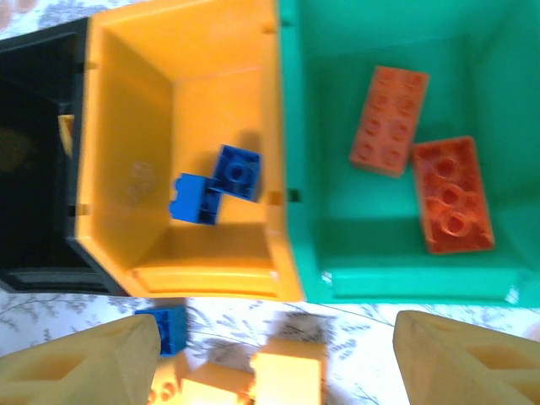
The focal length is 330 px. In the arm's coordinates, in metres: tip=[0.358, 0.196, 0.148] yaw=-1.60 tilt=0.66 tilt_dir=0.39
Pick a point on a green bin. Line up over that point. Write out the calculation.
Green bin: pixel (498, 67)
Spot straight below the gripper: (324, 292)
Offset right in the image ≈ 0.097 m
Offset up in the image ≈ 0.117 m
Image right, in the arm's axes = (cos(yaw), sin(yaw)) = (cos(-1.60), sin(-1.60)) = (-0.029, -1.000)
Image up, in the arm's axes = (-sin(yaw), cos(yaw)) = (1.000, -0.029)
Move = offset right · image right + offset up · image up = 0.097 · (-0.029, -1.000) + 0.117 · (1.000, -0.029) = (0.114, -0.100) m
Target = tip + move = (0.358, 0.196) + (0.114, -0.100) = (0.472, 0.096) m
Length of the move = √(0.114² + (-0.100)²) = 0.152 m
Lined up to begin with (within 0.02 m)? 0.152 ≥ 0.02, so no
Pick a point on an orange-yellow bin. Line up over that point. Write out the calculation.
Orange-yellow bin: pixel (126, 84)
Spot straight below the gripper: (324, 292)
Offset right in the image ≈ -0.122 m
Offset up in the image ≈ 0.133 m
Image right, in the arm's axes = (cos(yaw), sin(yaw)) = (cos(-1.60), sin(-1.60)) = (-0.029, -1.000)
Image up, in the arm's axes = (-sin(yaw), cos(yaw)) = (1.000, -0.029)
Move = offset right · image right + offset up · image up = -0.122 · (-0.029, -1.000) + 0.133 · (1.000, -0.029) = (0.137, 0.118) m
Target = tip + move = (0.358, 0.196) + (0.137, 0.118) = (0.495, 0.314) m
Length of the move = √(0.137² + 0.118²) = 0.181 m
Lined up to begin with (within 0.02 m)? 0.181 ≥ 0.02, so no
